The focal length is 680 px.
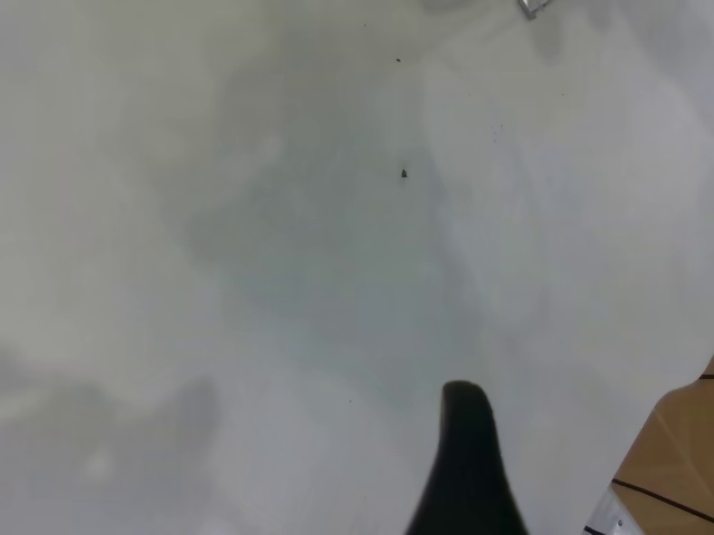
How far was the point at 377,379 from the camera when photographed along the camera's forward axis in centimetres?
35.2

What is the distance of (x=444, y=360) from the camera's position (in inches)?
14.83

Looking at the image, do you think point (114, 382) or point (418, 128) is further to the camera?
point (418, 128)

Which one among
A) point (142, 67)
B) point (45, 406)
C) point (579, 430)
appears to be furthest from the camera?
point (579, 430)

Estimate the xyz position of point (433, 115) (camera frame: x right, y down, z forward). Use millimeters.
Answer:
(40, -93, 395)

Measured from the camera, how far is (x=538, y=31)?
45.3 cm

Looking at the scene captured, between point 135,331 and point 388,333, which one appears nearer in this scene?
point 135,331

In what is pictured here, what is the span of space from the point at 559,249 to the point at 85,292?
0.939ft

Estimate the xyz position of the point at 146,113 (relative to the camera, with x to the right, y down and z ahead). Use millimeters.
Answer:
(-96, -72, 305)

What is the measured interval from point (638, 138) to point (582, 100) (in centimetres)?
6.1

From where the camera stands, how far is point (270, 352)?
0.322 meters

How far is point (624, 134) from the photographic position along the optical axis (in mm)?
489

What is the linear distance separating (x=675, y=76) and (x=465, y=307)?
0.291m

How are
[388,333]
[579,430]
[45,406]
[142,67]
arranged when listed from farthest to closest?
[579,430] > [388,333] > [142,67] > [45,406]

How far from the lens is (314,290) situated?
338mm

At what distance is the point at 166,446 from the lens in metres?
0.291

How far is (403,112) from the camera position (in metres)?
0.384

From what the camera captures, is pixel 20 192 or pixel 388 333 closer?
pixel 20 192

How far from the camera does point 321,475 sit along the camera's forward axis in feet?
1.079

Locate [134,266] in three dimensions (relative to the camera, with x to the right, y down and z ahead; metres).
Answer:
(-0.098, -0.004, 0.293)

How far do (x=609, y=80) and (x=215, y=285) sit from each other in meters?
0.332

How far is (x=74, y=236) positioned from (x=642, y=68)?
0.421 m

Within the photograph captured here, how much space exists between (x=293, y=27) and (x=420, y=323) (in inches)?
6.64
